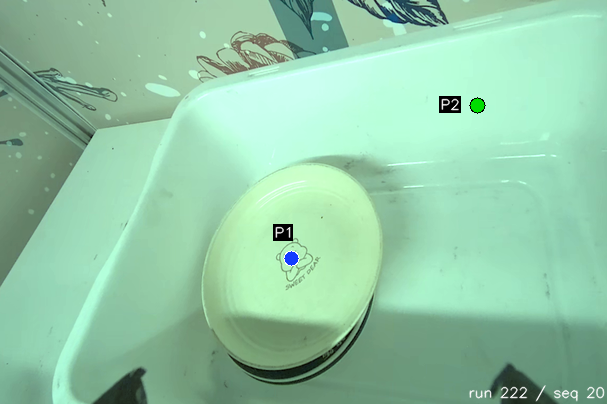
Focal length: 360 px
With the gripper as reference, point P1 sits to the left.
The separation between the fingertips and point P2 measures 312 mm.
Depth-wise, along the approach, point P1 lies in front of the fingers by 236 mm.
